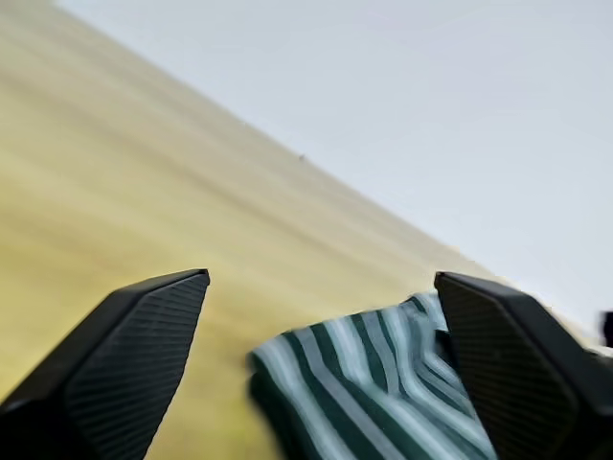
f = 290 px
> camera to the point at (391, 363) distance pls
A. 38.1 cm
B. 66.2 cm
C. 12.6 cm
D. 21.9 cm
D. 21.9 cm
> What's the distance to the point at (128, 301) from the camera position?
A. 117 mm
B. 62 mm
B. 62 mm
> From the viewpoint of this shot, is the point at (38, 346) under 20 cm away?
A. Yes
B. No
A. Yes
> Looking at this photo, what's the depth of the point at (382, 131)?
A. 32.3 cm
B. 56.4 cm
B. 56.4 cm
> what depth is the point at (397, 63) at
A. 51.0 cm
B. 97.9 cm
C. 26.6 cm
A. 51.0 cm
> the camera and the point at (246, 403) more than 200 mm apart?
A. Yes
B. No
B. No
